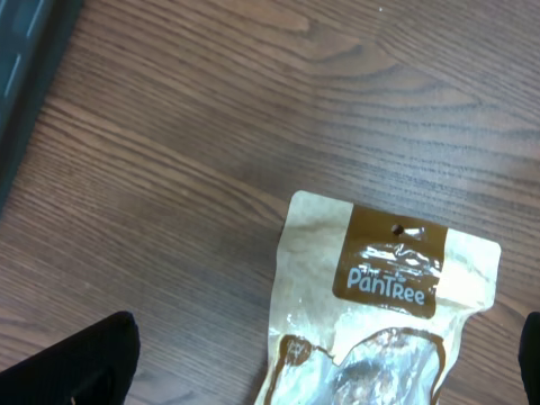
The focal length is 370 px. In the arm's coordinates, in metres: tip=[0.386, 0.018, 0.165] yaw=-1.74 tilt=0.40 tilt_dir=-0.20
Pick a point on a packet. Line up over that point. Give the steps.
Packet: pixel (386, 276)
Going straight down, the gripper lands at: (319, 237)
Error right in the image ≈ 0.046 m
Error up in the image ≈ -0.024 m
Image right, in the arm's axes = (cos(yaw), sin(yaw)) = (cos(-1.74), sin(-1.74)) = (-0.168, -0.986)
Image up, in the arm's axes = (-sin(yaw), cos(yaw)) = (0.986, -0.168)
Move = error right * image right + error up * image up = 0.046 * (-0.168, -0.986) + (-0.024) * (0.986, -0.168) = (-0.031, -0.041) m
Goal = tip + move = (0.386, 0.018) + (-0.031, -0.041) = (0.355, -0.023) m
Distance to move = sqrt((-0.031)^2 + (-0.041)^2) = 0.051 m
Lined up before the move (within 0.02 m)? 0.051 >= 0.02, so no
